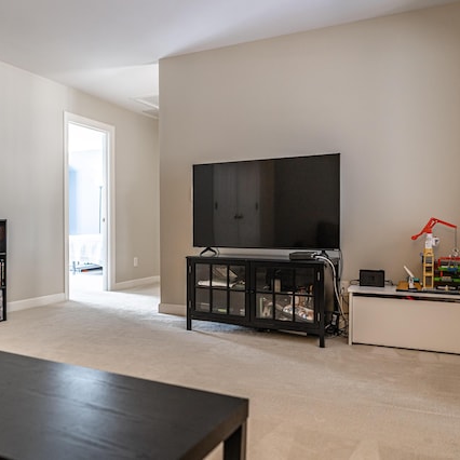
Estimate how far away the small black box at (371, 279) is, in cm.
326.6
